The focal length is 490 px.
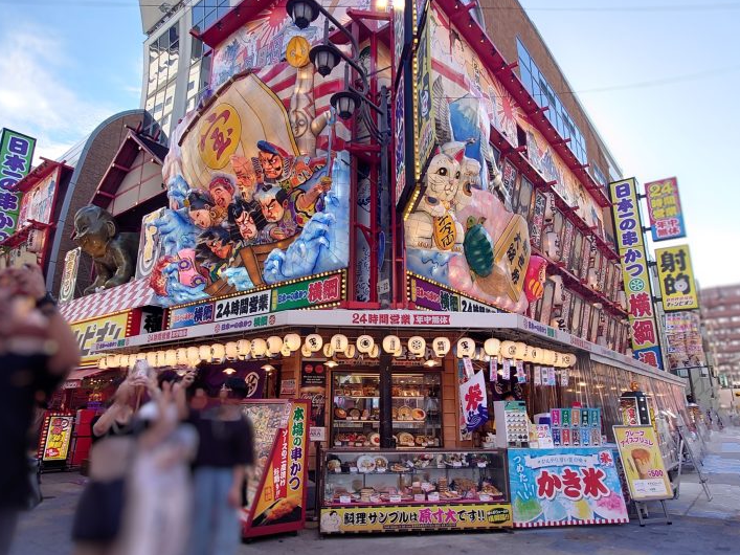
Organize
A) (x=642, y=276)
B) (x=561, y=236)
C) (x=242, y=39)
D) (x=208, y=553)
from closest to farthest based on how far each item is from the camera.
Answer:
1. (x=208, y=553)
2. (x=242, y=39)
3. (x=561, y=236)
4. (x=642, y=276)

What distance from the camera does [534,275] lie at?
15.9 m

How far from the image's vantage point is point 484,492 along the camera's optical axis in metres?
8.21

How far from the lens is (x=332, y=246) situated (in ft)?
39.0

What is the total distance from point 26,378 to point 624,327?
30.6 meters

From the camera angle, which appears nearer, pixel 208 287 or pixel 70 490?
pixel 70 490

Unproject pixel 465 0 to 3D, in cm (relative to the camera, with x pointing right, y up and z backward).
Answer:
(338, 981, -1751)

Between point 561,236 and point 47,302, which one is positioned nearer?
point 47,302

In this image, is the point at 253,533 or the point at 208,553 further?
the point at 253,533

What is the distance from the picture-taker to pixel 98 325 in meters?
17.9

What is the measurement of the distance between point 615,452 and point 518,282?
22.6 ft

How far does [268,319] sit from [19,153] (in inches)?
844

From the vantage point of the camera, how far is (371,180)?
12.4 meters

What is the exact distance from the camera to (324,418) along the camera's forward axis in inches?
493

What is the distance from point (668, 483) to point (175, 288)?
13.3 metres

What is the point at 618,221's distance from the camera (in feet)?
85.2

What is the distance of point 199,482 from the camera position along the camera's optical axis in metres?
3.52

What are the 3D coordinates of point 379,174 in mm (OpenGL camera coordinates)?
(244, 2663, -12689)

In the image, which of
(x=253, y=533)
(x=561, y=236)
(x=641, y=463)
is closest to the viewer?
(x=253, y=533)

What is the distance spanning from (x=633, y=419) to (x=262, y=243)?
35.9 ft

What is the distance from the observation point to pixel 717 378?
59.0 meters

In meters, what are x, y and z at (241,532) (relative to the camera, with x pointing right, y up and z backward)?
(-1.91, -3.78, -7.19)

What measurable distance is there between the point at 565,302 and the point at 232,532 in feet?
62.0
